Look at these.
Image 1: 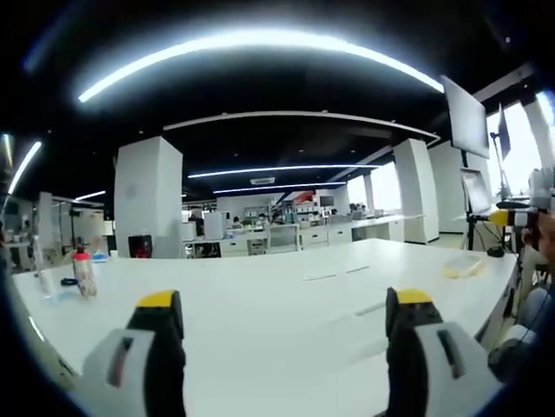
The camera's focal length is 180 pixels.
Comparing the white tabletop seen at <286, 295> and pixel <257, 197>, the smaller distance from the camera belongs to the white tabletop seen at <286, 295>.
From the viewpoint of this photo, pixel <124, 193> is 233 cm away.
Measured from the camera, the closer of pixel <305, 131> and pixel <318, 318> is pixel <318, 318>.
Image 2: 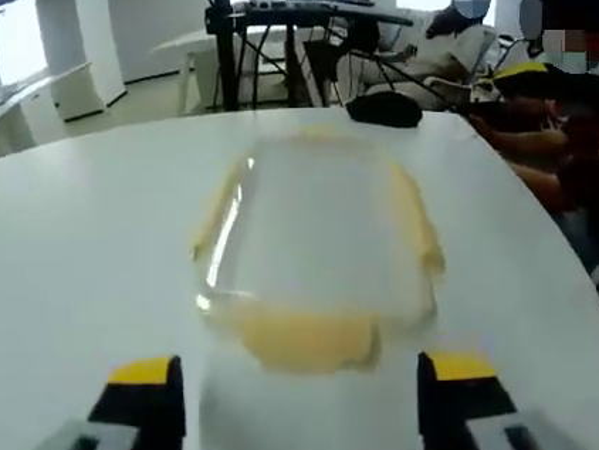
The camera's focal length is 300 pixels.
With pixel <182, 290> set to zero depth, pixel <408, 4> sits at 311 cm.
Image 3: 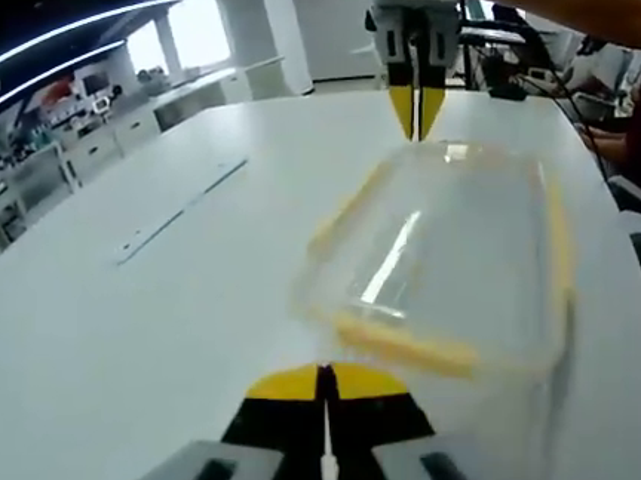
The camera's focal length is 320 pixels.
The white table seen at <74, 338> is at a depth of 26 cm.
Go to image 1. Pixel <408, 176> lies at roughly 387 cm from the camera.
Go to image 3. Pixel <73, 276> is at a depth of 36 cm.
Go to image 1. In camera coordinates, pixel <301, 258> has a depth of 104 cm.
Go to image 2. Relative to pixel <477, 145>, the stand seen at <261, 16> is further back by 6 cm.
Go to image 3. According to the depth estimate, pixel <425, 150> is 43 cm from the camera.
